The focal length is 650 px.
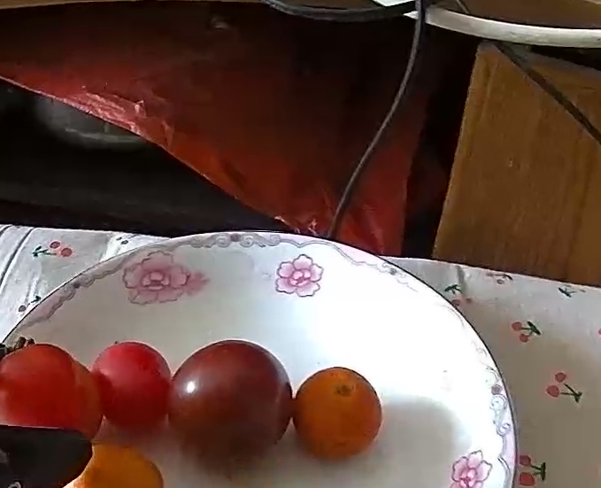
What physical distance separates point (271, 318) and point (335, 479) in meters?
0.078

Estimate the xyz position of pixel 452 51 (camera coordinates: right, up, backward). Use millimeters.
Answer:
(115, 151, -484)

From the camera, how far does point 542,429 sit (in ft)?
0.769

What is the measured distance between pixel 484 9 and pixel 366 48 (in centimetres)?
22.6

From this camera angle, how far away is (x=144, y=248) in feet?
0.875

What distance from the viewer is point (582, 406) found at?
0.242m

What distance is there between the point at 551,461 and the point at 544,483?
0.010 metres

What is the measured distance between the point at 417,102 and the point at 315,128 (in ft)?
0.261

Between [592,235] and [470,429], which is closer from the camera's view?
[470,429]

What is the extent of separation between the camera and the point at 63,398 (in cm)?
17.5

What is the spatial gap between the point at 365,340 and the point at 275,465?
6.3 centimetres

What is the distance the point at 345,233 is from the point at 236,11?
0.530ft

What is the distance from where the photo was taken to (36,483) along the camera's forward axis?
0.491ft

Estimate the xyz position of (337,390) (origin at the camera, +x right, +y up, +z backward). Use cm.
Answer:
(1.2, -4.8, -21.3)

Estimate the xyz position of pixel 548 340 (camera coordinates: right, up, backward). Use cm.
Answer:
(10.6, -3.8, -26.7)

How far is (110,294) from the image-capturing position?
256mm

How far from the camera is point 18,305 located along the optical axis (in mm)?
278

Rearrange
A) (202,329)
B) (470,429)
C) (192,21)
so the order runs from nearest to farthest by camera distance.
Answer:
1. (470,429)
2. (202,329)
3. (192,21)

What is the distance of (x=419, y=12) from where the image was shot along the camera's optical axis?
8.96 inches

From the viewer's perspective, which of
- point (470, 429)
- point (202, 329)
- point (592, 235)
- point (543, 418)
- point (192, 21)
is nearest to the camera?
point (470, 429)

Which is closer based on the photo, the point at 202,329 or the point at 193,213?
the point at 202,329

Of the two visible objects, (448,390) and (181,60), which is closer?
(448,390)

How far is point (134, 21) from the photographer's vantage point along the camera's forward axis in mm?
414
